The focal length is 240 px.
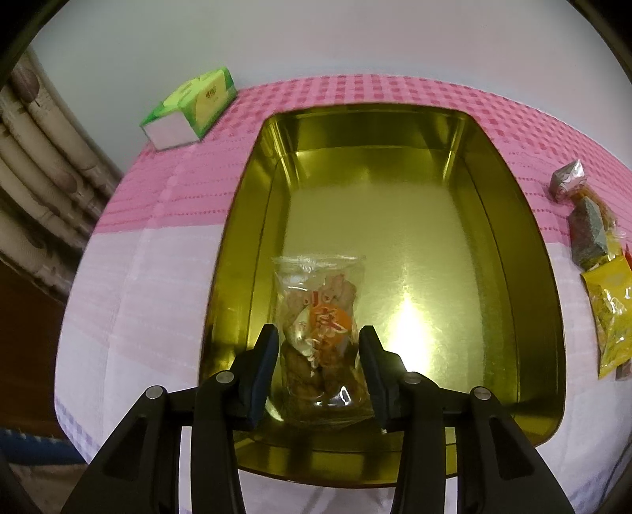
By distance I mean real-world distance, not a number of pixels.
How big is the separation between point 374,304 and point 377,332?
17mm

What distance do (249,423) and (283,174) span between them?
182mm

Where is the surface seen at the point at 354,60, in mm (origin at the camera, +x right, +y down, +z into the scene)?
(58, -314, 267)

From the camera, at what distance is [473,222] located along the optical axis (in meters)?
0.153

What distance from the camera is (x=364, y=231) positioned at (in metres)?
0.163

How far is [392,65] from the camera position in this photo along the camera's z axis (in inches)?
10.31

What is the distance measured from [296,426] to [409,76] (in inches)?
17.51

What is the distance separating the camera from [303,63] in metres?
0.283

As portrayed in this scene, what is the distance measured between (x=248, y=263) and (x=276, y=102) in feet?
0.856

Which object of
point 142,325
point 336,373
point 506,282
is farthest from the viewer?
point 142,325

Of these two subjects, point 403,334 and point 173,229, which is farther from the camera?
point 173,229

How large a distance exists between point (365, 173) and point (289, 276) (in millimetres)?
109

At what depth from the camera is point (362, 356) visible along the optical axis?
3.94 inches

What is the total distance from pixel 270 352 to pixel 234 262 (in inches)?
2.15

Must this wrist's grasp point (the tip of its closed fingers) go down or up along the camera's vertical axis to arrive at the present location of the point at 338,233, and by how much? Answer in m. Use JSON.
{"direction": "up", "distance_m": 0.058}

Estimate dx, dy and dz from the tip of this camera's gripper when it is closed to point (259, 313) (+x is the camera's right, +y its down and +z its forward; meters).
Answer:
(-0.035, -0.007, 0.014)

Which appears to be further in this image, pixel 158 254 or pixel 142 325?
pixel 158 254

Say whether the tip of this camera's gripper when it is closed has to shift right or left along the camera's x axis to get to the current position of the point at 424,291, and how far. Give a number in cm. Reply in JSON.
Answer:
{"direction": "right", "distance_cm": 6.7}

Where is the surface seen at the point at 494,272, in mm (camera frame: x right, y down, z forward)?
(122, 3, 134)

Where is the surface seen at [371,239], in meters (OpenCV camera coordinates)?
(0.037, -0.019, 0.160)

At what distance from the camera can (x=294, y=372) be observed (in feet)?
0.367

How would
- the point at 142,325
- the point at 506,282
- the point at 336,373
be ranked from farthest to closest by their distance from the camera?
the point at 142,325 > the point at 506,282 > the point at 336,373

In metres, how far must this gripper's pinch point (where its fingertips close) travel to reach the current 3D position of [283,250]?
0.062

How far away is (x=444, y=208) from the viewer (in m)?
0.162

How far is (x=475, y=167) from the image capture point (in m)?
0.155

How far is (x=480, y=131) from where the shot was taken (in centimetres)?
13.1

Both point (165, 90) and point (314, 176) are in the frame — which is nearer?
point (314, 176)
